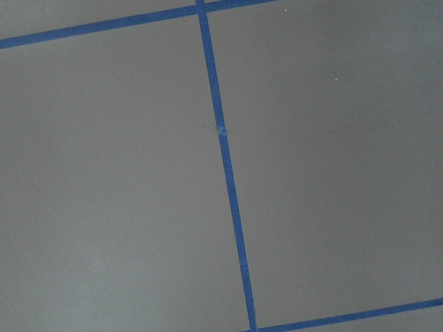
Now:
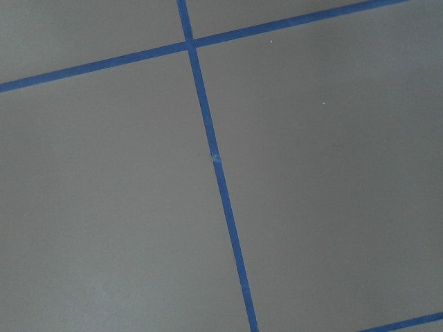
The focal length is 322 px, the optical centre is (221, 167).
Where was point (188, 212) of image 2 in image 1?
[190, 185]
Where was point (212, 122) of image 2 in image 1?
[219, 93]
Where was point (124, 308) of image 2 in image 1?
[121, 278]
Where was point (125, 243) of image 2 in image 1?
[124, 213]
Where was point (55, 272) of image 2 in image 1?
[51, 238]
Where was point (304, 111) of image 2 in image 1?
[316, 86]
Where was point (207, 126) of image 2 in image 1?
[214, 97]
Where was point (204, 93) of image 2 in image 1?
[213, 62]
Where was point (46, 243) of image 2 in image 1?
[43, 209]
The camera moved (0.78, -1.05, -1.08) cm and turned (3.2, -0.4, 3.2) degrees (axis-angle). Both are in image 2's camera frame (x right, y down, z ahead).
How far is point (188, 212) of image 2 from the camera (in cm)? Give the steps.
Match in image 1: (190, 185)
Lens distortion: small
Corrected for the turn = (190, 185) rotated by (-3.2, 0.4, -3.2) degrees = (194, 205)
Parallax in y = 205 - 212 = -7 px, too small to triangulate
Estimated depth ≈ 39.6 cm
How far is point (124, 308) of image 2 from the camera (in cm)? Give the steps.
Match in image 1: (121, 278)
Lens distortion: small
Corrected for the turn = (121, 278) rotated by (-3.2, 0.4, -3.2) degrees = (128, 304)
Parallax in x = 128 - 124 = 4 px, too small to triangulate
Estimated depth ≈ 40.6 cm
